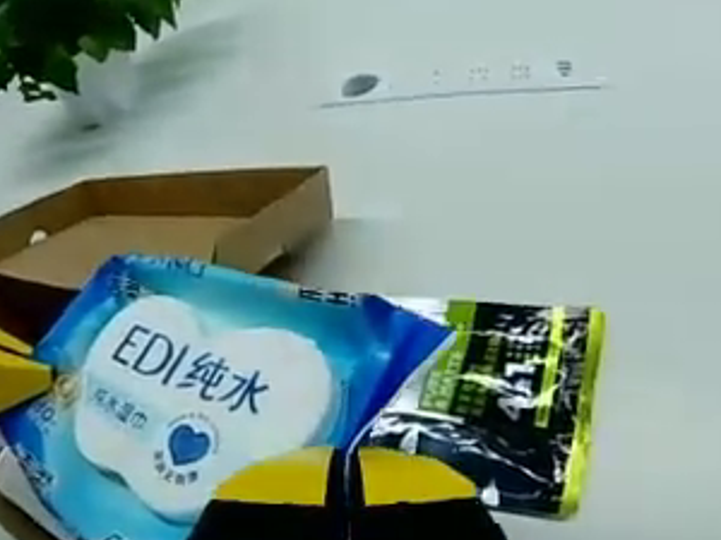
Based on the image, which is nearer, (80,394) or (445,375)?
(80,394)

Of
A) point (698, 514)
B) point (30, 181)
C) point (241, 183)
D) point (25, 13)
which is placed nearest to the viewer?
point (698, 514)

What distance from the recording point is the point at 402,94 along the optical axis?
471 mm

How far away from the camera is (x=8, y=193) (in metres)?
0.70

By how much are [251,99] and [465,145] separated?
0.30 meters

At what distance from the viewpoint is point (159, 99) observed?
2.261ft

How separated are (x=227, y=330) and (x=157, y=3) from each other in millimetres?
645

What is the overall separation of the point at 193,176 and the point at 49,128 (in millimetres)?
658

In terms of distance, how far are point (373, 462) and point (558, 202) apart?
274 millimetres

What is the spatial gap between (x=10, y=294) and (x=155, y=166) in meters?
0.24

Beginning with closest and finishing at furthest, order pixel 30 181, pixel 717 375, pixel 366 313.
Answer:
pixel 366 313, pixel 717 375, pixel 30 181

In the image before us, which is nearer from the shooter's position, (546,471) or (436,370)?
(546,471)

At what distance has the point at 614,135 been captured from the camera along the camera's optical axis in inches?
13.71

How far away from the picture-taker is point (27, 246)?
1.372ft

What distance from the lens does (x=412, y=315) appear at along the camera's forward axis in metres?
0.14

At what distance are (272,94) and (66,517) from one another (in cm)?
51.9

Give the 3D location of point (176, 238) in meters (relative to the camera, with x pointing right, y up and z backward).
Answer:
(-0.145, 0.023, -0.381)

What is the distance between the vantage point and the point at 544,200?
0.33 m

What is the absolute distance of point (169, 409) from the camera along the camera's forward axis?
15.0 centimetres

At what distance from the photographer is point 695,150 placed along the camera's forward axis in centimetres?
31.1

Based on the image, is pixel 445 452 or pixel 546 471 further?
pixel 445 452

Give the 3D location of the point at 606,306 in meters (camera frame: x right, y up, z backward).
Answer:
(0.143, -0.023, -0.269)

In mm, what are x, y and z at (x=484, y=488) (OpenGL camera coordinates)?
(62, -110, -230)
